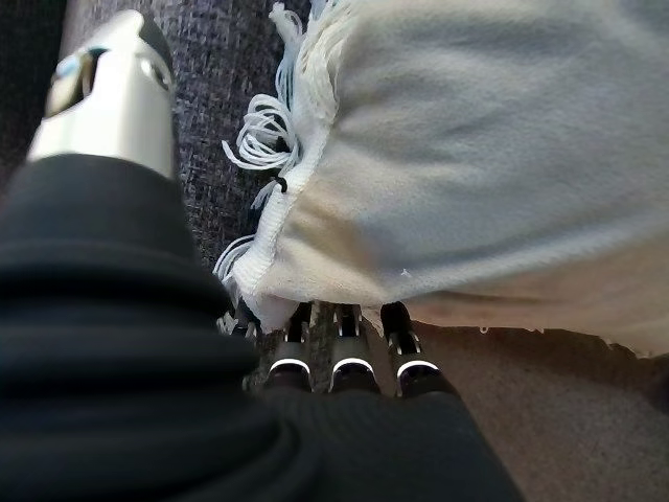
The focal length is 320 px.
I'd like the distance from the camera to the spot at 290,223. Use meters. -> 0.124
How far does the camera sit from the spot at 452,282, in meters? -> 0.109
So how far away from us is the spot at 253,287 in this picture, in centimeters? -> 13.3
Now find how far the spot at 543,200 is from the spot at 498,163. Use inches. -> 0.6
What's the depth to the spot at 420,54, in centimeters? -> 9.2
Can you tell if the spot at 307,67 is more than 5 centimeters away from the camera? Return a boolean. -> true
